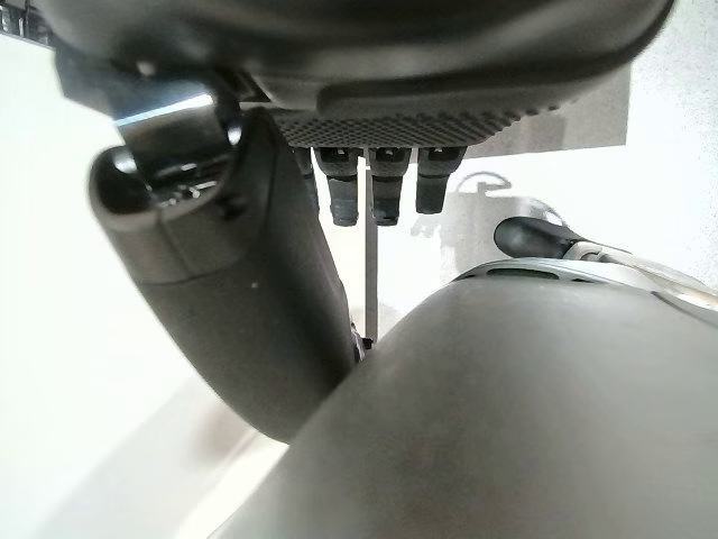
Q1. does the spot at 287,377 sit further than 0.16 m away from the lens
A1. Nope

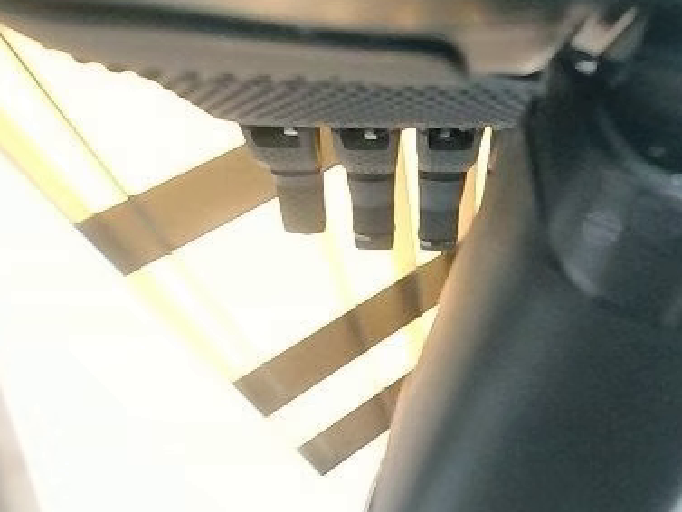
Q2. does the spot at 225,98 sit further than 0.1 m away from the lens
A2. Nope

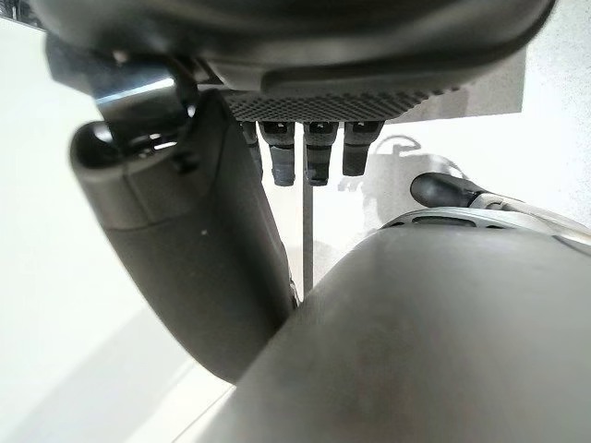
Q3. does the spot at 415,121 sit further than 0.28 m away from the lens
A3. Yep

